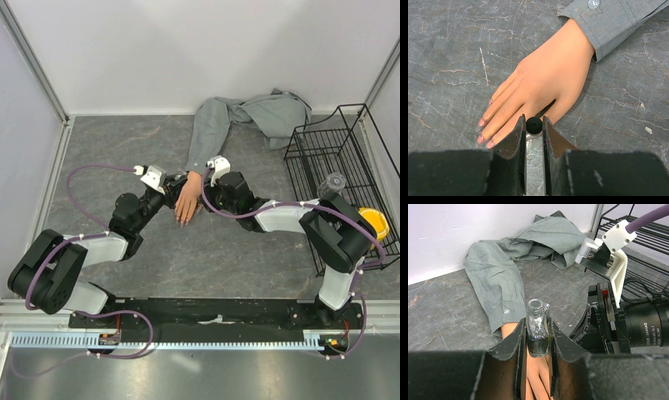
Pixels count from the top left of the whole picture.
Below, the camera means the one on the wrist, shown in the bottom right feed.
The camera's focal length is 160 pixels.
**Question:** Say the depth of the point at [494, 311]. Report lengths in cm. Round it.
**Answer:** 33

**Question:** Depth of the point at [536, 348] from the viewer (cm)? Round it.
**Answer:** 12

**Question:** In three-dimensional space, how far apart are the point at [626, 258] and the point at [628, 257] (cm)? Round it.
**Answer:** 52

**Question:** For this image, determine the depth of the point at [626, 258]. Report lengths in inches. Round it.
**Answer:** 6

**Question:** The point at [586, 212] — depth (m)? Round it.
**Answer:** 0.73

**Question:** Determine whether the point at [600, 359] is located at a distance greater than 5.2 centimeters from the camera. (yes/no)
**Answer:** No

